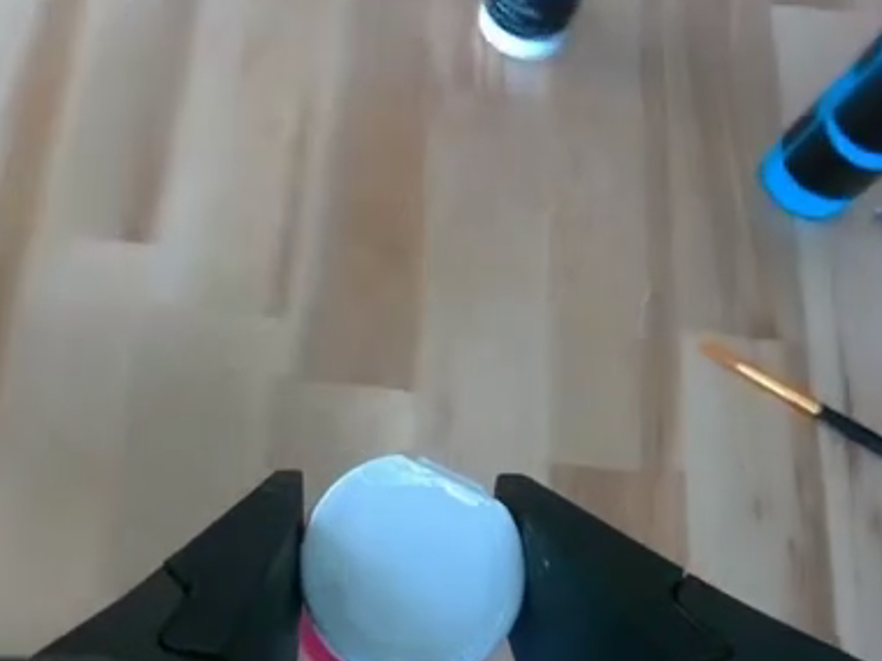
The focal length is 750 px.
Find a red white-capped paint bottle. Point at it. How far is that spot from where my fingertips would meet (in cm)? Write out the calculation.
Where the fingertips would meet: pixel (404, 522), depth ~ 11.0 cm
Red white-capped paint bottle: pixel (523, 26), depth ~ 27.0 cm
Forward = object depth - fingertip depth = 27.0 - 11.0 = 16.0 cm
Right of the fingertips ~ 5.8 cm
Down from the fingertips ~ -15.1 cm
Distance = sqrt(forward**2 + right**2 + down**2) = sqrt(16.0**2 + 5.8**2 + (-15.1)**2) = 22.8 cm
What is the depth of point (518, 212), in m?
0.264
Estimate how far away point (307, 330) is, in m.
0.249
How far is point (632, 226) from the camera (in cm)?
26.4
